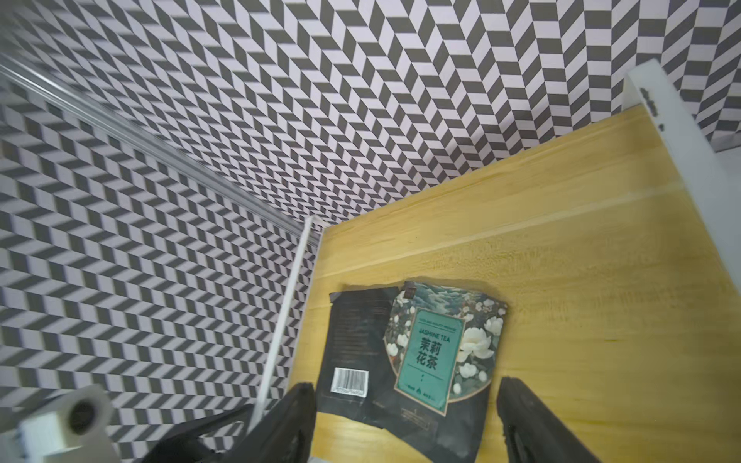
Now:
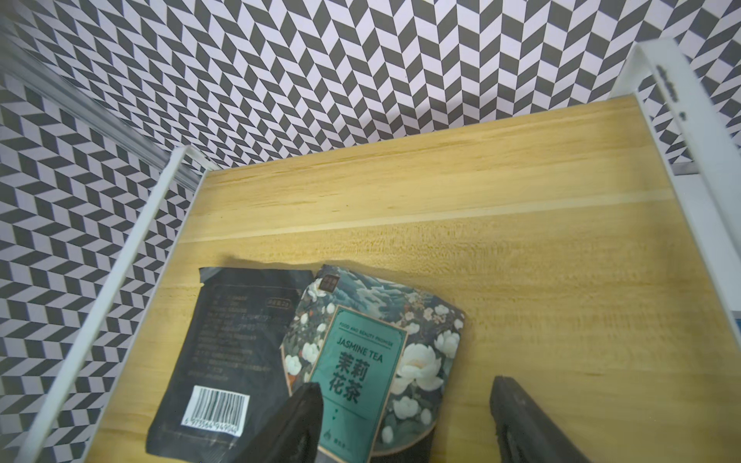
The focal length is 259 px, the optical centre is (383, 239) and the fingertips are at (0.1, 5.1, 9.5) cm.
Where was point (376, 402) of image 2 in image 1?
[447, 368]
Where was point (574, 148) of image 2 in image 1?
[590, 161]
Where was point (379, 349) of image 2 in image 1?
[446, 333]
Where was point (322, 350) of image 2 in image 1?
[409, 338]
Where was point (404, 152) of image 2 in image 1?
[454, 190]
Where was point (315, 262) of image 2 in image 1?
[399, 280]
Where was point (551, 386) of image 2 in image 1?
[577, 351]
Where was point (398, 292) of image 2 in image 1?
[457, 293]
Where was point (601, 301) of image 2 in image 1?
[617, 283]
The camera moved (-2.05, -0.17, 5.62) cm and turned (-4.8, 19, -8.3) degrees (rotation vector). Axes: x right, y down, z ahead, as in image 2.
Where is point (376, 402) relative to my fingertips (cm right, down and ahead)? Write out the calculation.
Same point in image 1: (447, 368)
Lens distortion: small
Without the rotation = (447, 368) rotated by (4.8, -19, 8.3) degrees = (343, 342)
Shift in y = 342 − 402 = -60 px
Pixels from centre = 342 − 239 = 103 px
Depth = (focal length × move down − pixels from centre × move ahead) ÷ shift = (259 × (-0.17) − 103 × 5.62) ÷ (-60) = (-44.03 − 578.86) ÷ (-60) = -622.89 ÷ (-60) = 10.4 cm
Right of the camera ≈ -0.3 cm
Down from the camera ≈ 6.1 cm
From the fingertips = (right, down, depth) − fingertips = (-0.3, 6.1, 10.4) − (0.1, 5.1, 9.5) = (-0.4, 1.0, 0.9) cm
Between the fingers? maybe
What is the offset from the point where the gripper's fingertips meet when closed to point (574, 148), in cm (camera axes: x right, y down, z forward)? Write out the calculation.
Same point in image 1: (590, 161)
Lens distortion: small
Without the rotation = (590, 161) rotated by (4.8, -19, 8.3) degrees = (487, 174)
Shift in x = 487 − 574 = -87 px
Pixels from centre = 487 − 383 = 104 px
Depth = (focal length × move right − pixels from centre × move ahead) ÷ shift = (259 × (-2.05) − 104 × 5.62) ÷ (-87) = (-530.95 − 584.48) ÷ (-87) = -1115.43 ÷ (-87) = 12.8 cm
Right of the camera ≈ 9.4 cm
Down from the camera ≈ -4.3 cm
From the fingertips = (right, down, depth) − fingertips = (9.4, -4.3, 12.8) − (0.1, 5.1, 9.5) = (9.3, -9.4, 3.3) cm
Between the fingers? no
